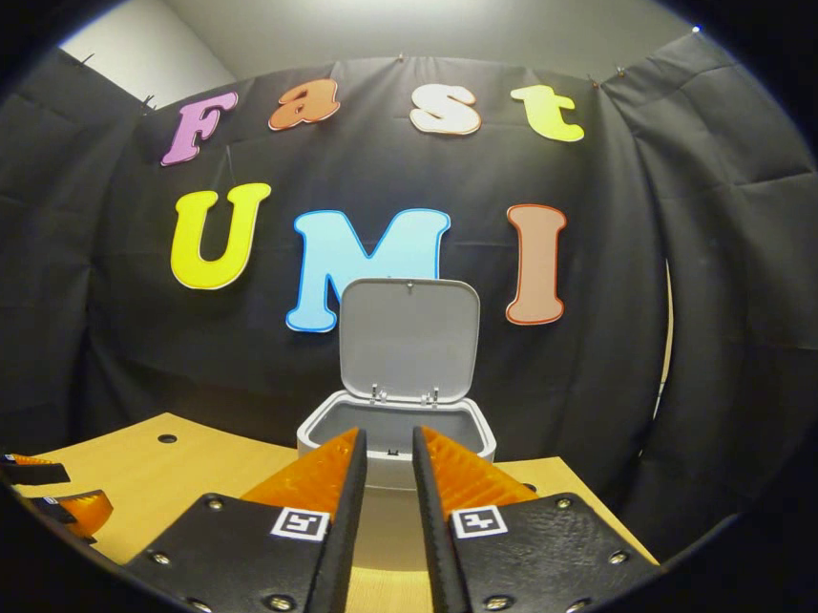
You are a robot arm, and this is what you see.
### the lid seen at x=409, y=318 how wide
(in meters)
0.197

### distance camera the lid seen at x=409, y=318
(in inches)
16.4

